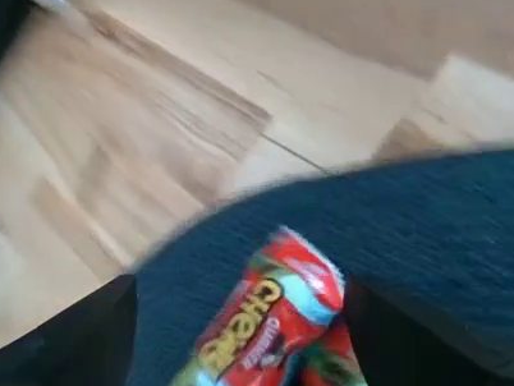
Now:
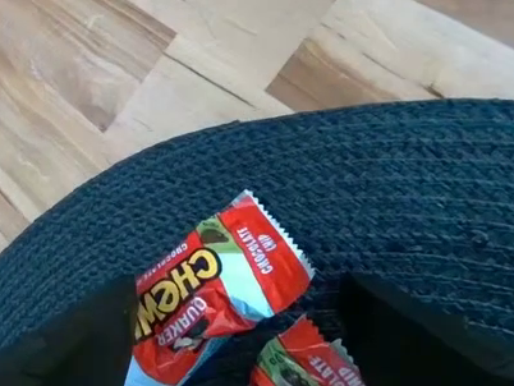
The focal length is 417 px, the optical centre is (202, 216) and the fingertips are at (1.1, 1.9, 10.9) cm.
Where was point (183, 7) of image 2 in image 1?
[278, 92]
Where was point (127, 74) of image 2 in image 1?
[227, 155]
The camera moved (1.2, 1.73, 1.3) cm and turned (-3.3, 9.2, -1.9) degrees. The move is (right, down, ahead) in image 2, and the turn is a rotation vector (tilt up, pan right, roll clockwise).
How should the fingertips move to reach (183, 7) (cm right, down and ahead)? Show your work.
Same point in image 1: (278, 92)
Lens distortion: small
Corrected for the turn = (278, 92) rotated by (3.3, -9.2, 1.9) degrees = (215, 69)
Parallax in y = 69 - 7 = 62 px
Pixels from centre = 69 - 216 = -147 px
Depth = (focal length · move down - pixels from centre · move ahead) / parallax = (417 · 1.73 - (-147) · 1.3) / 62 = (721.41 - (-191.1)) / 62 = 912.51 / 62 = 14.7 cm
Right of the camera = (x - centre x) · depth / focal length = (183 - 202) · 14.7 / 417 = -0.7 cm
Down from the camera = (y - centre y) · depth / focal length = (7 - 216) · 14.7 / 417 = -7.4 cm
From the fingertips = (right, down, depth) - fingertips = (-0.7, -7.4, 14.7) - (1.1, 1.9, 10.9) = (-1.8, -9.3, 3.8) cm
Between the fingers? no
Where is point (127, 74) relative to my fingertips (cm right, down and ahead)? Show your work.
Same point in image 1: (227, 155)
Lens distortion: small
Corrected for the turn = (227, 155) rotated by (3.3, -9.2, 1.9) degrees = (162, 130)
Parallax in y = 130 - 74 = 56 px
Pixels from centre = 130 - 216 = -86 px
Depth = (focal length · move down - pixels from centre · move ahead) / parallax = (417 · 1.73 - (-86) · 1.3) / 56 = (721.41 - (-111.8)) / 56 = 833.21 / 56 = 14.9 cm
Right of the camera = (x - centre x) · depth / focal length = (127 - 202) · 14.9 / 417 = -2.7 cm
Down from the camera = (y - centre y) · depth / focal length = (74 - 216) · 14.9 / 417 = -5.1 cm
From the fingertips = (right, down, depth) - fingertips = (-2.7, -5.1, 14.9) - (1.1, 1.9, 10.9) = (-3.8, -7.0, 4.0) cm
Between the fingers? no
